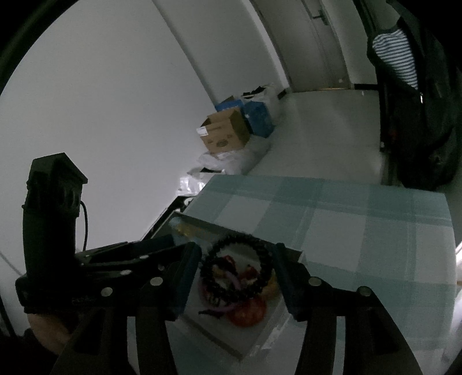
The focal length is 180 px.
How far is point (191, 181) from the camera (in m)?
1.061
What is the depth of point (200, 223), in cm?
20.6
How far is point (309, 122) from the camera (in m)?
1.270
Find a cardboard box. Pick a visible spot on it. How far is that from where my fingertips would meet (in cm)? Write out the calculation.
Where the fingertips would meet: at (237, 249), depth ≈ 12.9 cm
Cardboard box: at (223, 132), depth ≈ 101.9 cm
Forward = object depth − fingertip depth = 101.9 − 12.9 = 89.0 cm
Right of the fingertips ≈ -7.2 cm
Down from the fingertips ≈ -44.6 cm
Straight-line distance = √(forward² + right² + down²) = √(89.0² + (-7.2)² + (-44.6)²) = 99.8 cm
